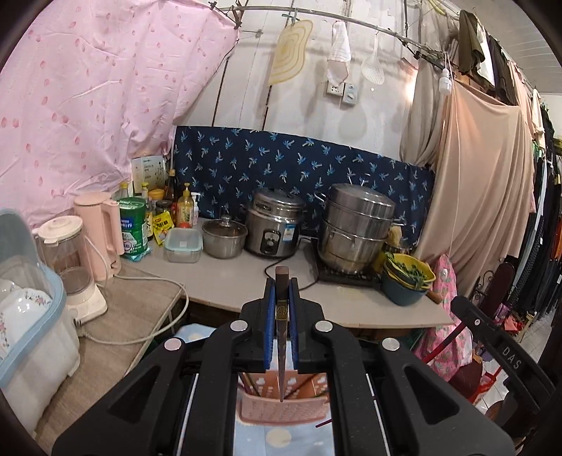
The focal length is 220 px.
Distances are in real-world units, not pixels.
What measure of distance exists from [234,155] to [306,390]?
3.330 feet

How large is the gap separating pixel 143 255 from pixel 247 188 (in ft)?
2.004

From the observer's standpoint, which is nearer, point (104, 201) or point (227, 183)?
point (104, 201)

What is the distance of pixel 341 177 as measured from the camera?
3.418 feet

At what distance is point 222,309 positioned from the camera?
2.035 feet

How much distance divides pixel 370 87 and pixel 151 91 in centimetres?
113.0

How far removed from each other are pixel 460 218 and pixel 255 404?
129.6cm

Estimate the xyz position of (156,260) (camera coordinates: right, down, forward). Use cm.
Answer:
(-47.1, 12.3, 70.6)

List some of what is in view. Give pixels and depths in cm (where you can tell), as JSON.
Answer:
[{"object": "pink perforated utensil basket", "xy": [281, 410], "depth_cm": 27.4}, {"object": "counter", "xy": [228, 277], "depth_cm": 72.7}, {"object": "pink kettle", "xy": [102, 228], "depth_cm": 44.3}, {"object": "steel steamer pot", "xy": [358, 228], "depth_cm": 73.6}, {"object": "dark brown chopstick", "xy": [281, 336]}, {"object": "dish box", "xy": [27, 326]}]

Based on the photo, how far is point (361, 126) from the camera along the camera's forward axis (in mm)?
1058

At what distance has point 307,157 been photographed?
1011 mm

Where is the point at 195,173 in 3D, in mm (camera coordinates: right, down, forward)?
(-473, -294, 1087)

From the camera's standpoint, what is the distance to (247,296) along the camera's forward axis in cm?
65.5

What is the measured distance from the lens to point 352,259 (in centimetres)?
77.9

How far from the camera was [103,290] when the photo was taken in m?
0.444

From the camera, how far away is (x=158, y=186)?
96.6cm

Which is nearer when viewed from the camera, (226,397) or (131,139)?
(226,397)

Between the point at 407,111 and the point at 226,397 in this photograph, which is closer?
the point at 226,397
